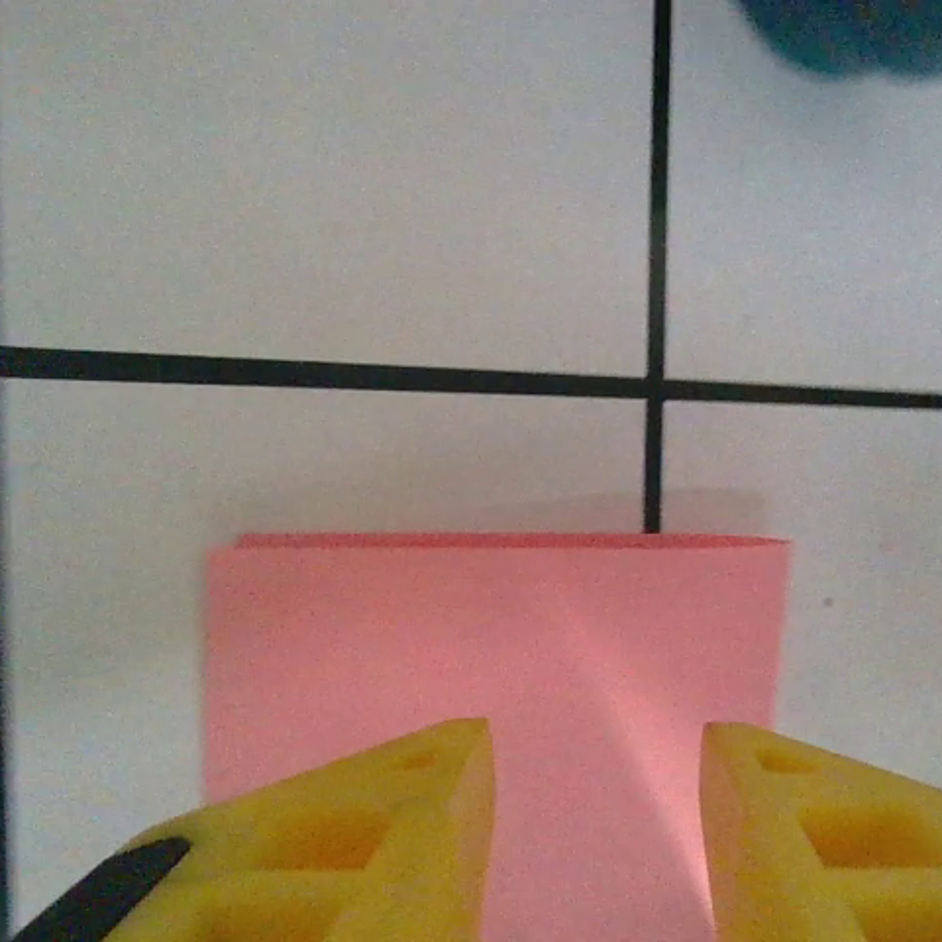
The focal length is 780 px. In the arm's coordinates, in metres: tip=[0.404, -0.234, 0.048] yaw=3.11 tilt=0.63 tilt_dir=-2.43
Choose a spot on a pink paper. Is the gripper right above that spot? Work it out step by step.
Pink paper: at (597, 646)
Where the gripper would land: (478, 670)
Error right in the image: about 0.022 m
Error up in the image: about 0.002 m
Image right, in the arm's axes = (cos(yaw), sin(yaw)) = (cos(3.11), sin(3.11)) = (-1.000, 0.032)
Image up, in the arm's axes = (-sin(yaw), cos(yaw)) = (-0.032, -1.000)
Move = error right * image right + error up * image up = 0.022 * (-1.000, 0.032) + 0.002 * (-0.032, -1.000) = (-0.022, -0.001) m
New position = tip + move = (0.404, -0.234) + (-0.022, -0.001) = (0.382, -0.235) m
Distance to move = sqrt((-0.022)^2 + (-0.001)^2) = 0.022 m
Lined up (within 0.02 m)? 0.022 >= 0.02, so no
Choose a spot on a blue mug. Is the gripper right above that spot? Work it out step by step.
Blue mug: at (833, 38)
Where the gripper would land: (478, 670)
Error right in the image: about 0.059 m
Error up in the image: about 0.109 m
Image right, in the arm's axes = (cos(yaw), sin(yaw)) = (cos(3.11), sin(3.11)) = (-1.000, 0.032)
Image up, in the arm's axes = (-sin(yaw), cos(yaw)) = (-0.032, -1.000)
Move = error right * image right + error up * image up = 0.059 * (-1.000, 0.032) + 0.109 * (-0.032, -1.000) = (-0.062, -0.107) m
New position = tip + move = (0.404, -0.234) + (-0.062, -0.107) = (0.342, -0.341) m
Distance to move = sqrt((-0.062)^2 + (-0.107)^2) = 0.124 m
Lined up (within 0.02 m)? 0.124 >= 0.02, so no
